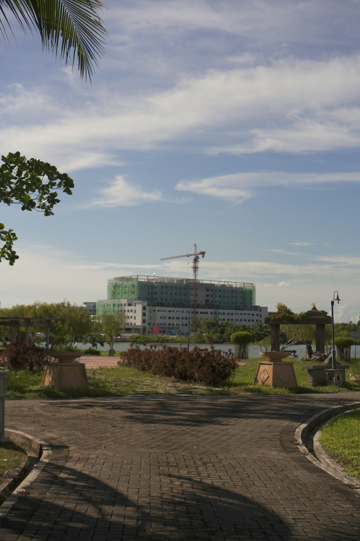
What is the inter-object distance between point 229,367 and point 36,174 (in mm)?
9271

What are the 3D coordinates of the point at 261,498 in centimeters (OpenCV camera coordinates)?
(78, 215, 506)

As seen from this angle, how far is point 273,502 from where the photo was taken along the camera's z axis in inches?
195

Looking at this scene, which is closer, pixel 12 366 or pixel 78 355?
pixel 78 355

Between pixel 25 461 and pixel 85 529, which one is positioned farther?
pixel 25 461

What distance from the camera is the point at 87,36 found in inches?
293

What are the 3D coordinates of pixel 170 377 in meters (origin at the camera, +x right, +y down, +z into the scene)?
(-0.33, 3.68, 18.38)

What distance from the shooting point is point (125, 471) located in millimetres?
5922

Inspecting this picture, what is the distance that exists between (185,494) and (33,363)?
1572 centimetres

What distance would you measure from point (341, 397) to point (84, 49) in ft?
36.6

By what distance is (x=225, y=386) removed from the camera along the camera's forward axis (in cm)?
1628

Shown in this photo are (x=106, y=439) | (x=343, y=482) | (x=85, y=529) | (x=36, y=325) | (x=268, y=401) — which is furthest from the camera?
(x=36, y=325)

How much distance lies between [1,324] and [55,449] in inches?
710

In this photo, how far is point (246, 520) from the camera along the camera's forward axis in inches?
173

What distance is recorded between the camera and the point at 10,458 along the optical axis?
6.56 meters

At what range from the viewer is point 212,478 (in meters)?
5.75

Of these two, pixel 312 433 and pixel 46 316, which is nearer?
pixel 312 433

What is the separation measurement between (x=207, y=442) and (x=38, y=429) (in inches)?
108

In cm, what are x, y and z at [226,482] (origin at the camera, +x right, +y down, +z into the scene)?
(49, 221, 561)

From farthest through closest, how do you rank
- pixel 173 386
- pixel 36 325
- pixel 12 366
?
pixel 36 325, pixel 12 366, pixel 173 386

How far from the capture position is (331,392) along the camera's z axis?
52.3ft

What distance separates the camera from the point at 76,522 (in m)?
4.31

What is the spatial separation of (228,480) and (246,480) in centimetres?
19
